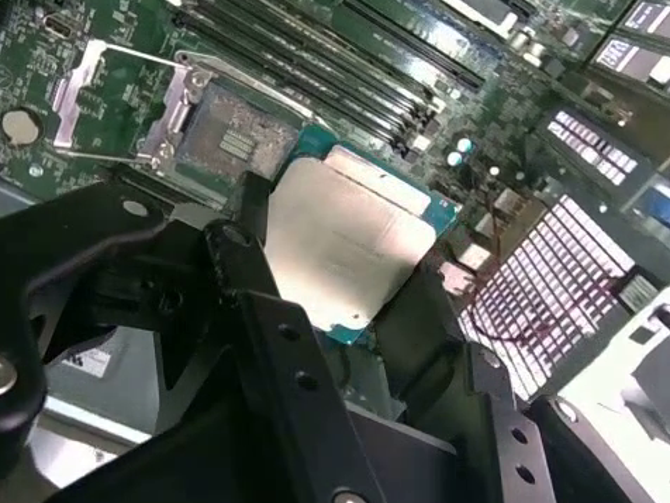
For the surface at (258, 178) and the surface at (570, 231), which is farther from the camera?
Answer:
the surface at (570, 231)
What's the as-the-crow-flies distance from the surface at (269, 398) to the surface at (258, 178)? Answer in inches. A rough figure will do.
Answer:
3 inches
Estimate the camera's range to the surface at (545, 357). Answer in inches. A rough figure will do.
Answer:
10 inches
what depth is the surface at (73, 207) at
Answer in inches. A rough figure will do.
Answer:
4 inches
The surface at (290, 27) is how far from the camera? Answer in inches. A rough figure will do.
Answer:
12 inches
